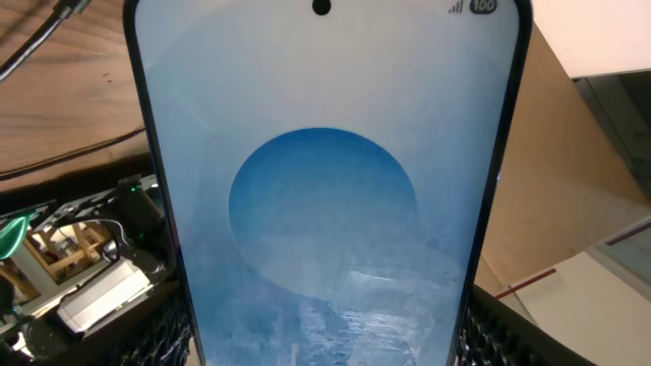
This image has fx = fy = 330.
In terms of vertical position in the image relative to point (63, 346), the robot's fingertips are further up.
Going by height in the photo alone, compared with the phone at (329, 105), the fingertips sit lower.
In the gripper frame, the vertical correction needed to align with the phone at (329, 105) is 56 millimeters up.
